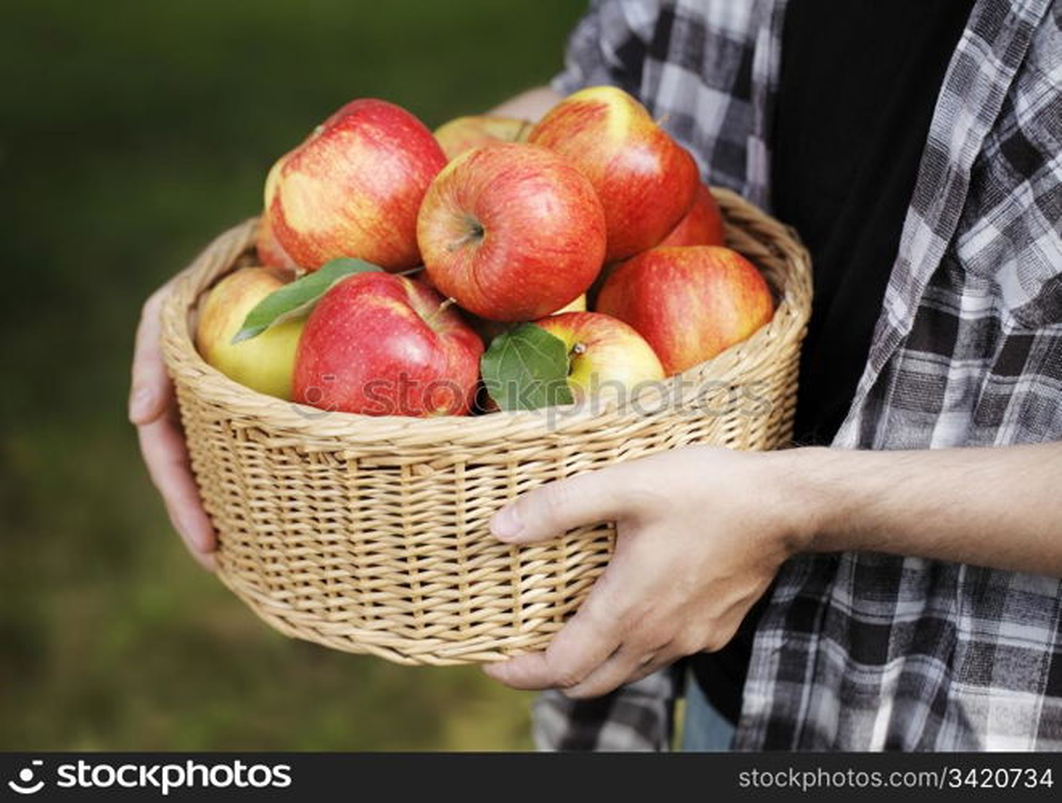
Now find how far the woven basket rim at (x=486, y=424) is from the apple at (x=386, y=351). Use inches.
approx. 2.9 inches
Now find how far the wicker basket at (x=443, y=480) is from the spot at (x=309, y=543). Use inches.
approx. 3.2 inches
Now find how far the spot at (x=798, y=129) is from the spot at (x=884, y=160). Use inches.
approx. 3.1 inches
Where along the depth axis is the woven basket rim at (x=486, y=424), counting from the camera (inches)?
approx. 30.6 inches
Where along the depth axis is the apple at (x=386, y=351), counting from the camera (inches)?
approx. 32.4 inches
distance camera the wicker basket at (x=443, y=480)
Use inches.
approx. 31.2 inches
